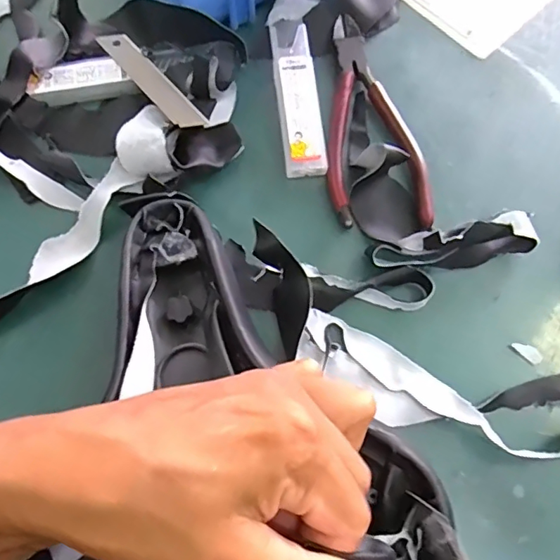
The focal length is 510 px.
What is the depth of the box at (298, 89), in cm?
33.1
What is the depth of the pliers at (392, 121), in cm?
32.9
